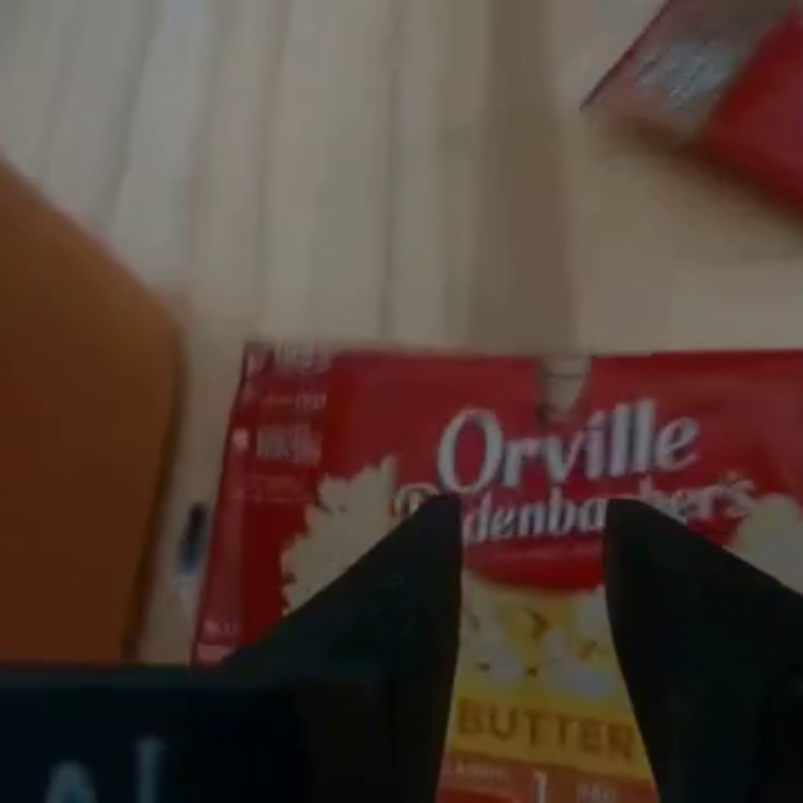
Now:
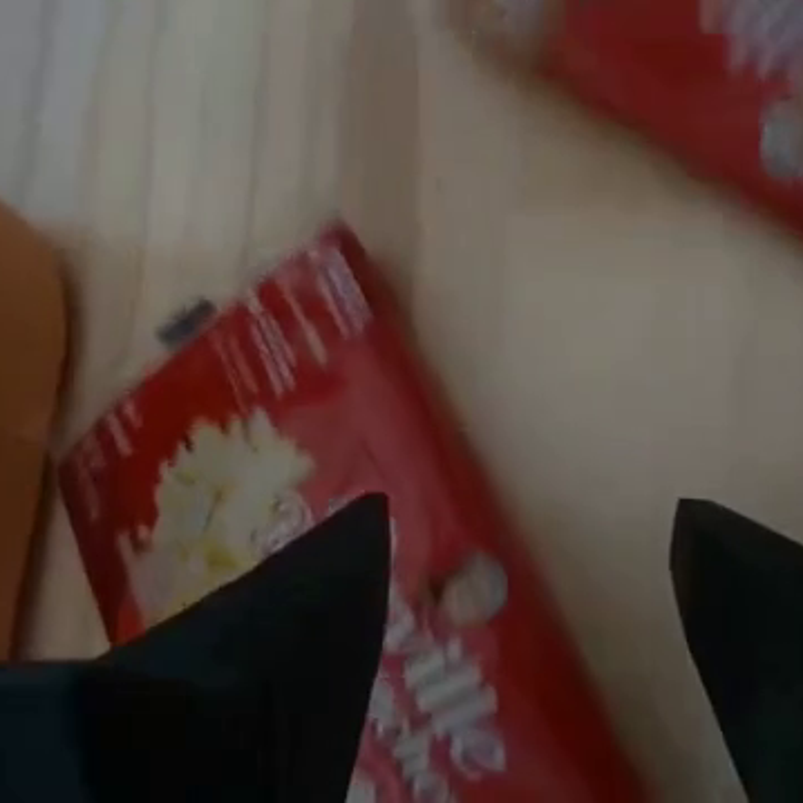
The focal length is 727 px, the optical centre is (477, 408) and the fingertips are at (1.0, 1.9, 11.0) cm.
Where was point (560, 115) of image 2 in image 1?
[707, 187]
